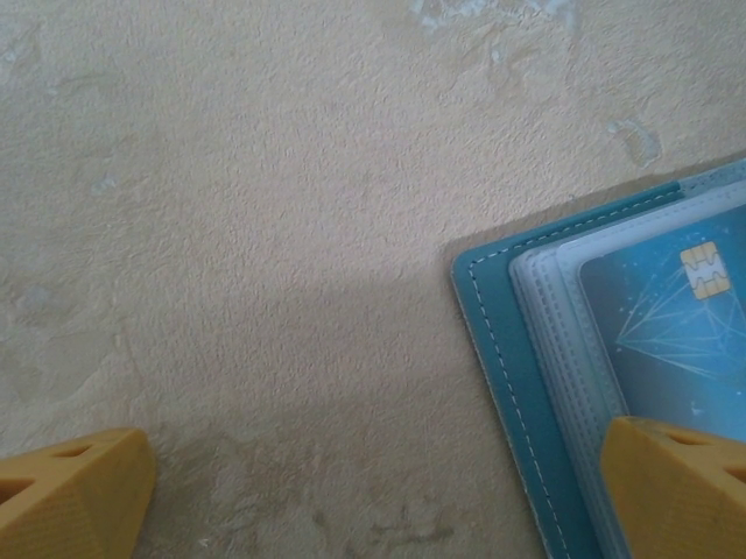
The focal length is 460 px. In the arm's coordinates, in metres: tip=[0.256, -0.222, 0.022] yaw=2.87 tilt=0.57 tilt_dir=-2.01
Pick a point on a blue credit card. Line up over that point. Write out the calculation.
Blue credit card: at (664, 296)
Spot straight below the gripper: (368, 433)
Error right in the picture ≈ 0.062 m
Error up in the picture ≈ 0.031 m
Picture right, in the arm's axes = (cos(yaw), sin(yaw)) = (cos(2.87), sin(2.87)) = (-0.963, 0.268)
Picture up, in the arm's axes = (-sin(yaw), cos(yaw)) = (-0.268, -0.963)
Move = error right · picture right + error up · picture up = 0.062 · (-0.963, 0.268) + 0.031 · (-0.268, -0.963) = (-0.068, -0.013) m
Target = tip + move = (0.256, -0.222) + (-0.068, -0.013) = (0.188, -0.235) m
Distance to move = √((-0.068)² + (-0.013)²) = 0.069 m
Lined up to begin with (within 0.02 m)? 0.069 ≥ 0.02, so no
